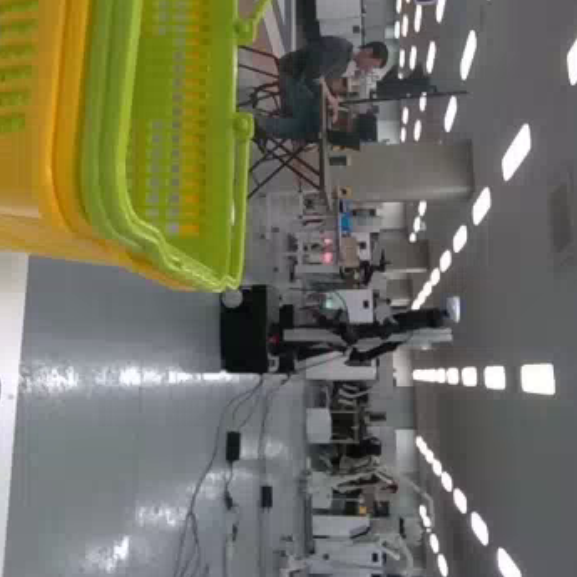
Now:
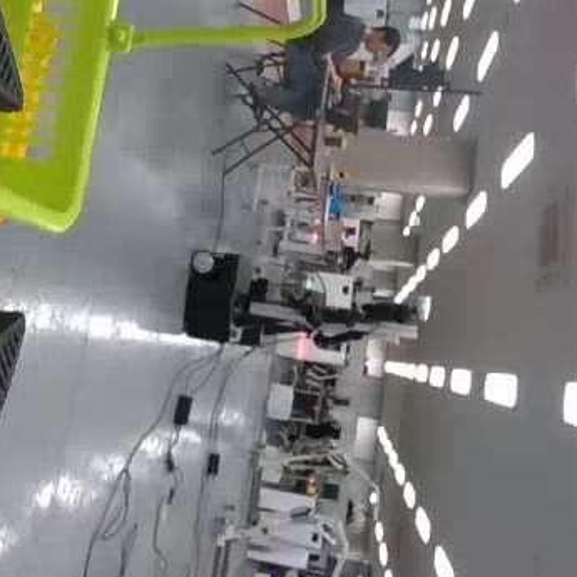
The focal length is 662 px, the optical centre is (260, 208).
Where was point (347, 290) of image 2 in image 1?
[367, 304]
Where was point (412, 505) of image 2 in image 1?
[465, 511]
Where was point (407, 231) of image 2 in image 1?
[413, 237]
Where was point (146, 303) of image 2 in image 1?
[185, 346]
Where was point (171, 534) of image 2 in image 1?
[238, 573]
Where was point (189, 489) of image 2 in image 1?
[249, 524]
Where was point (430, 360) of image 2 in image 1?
[459, 361]
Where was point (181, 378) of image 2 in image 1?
[227, 415]
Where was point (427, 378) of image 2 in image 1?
[459, 380]
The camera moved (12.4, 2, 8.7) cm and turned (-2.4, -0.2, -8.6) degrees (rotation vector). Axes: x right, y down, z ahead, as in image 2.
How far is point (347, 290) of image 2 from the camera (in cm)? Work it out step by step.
In image 1: (367, 304)
Lens distortion: small
With the camera's turn undone = (367, 304) rotated by (2.4, 0.2, 8.6) degrees = (355, 291)
Disparity in x = 355 - 347 = 8 px, too small to triangulate
Estimated depth ≈ 775.0 cm
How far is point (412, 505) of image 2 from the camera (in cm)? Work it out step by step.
In image 1: (465, 511)
Lens distortion: small
With the camera's turn undone = (465, 511) rotated by (2.4, 0.2, 8.6) degrees = (419, 505)
Disparity in x = 419 - 412 = 7 px, too small to triangulate
Estimated depth ≈ 839.7 cm
